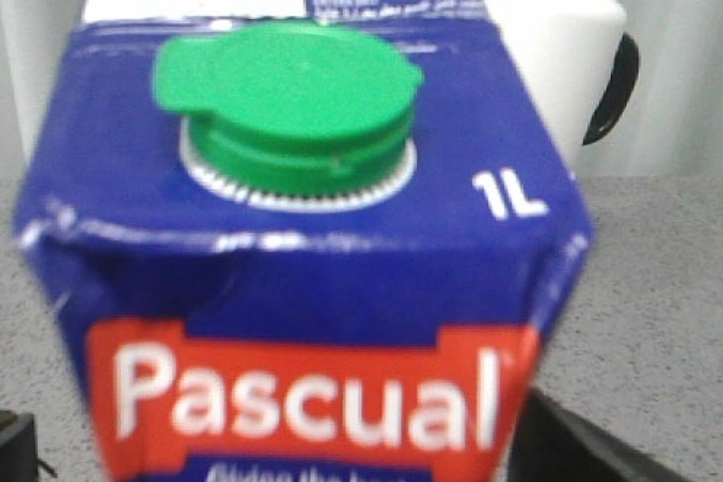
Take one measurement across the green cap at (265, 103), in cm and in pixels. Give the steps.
Actual size ≈ 3.1 cm
Edge pixels: (155, 89), (412, 123)
Size in pixels = √((412 - 155)² + (123 - 89)²) = 259 px
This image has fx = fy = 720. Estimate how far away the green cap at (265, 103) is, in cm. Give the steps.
Distance = focal length · actual size / size in pixels = 720 · 3.1 / 259 = 8.6 cm
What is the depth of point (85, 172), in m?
0.08
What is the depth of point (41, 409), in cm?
33.2
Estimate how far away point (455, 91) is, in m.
0.10
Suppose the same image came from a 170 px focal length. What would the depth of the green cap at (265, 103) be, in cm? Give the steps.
Distance = focal length · actual size / size in pixels = 170 · 3.1 / 259 = 2.0 cm
